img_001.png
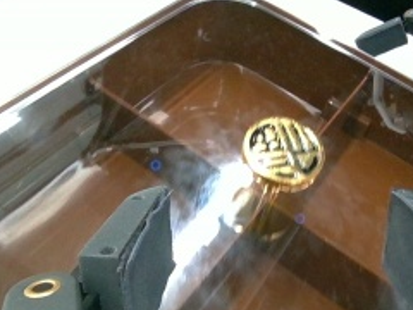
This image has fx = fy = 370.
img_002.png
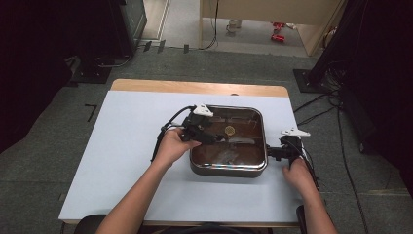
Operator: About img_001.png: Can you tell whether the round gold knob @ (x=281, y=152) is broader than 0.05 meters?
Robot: no
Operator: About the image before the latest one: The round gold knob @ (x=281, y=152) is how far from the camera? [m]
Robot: 0.149 meters
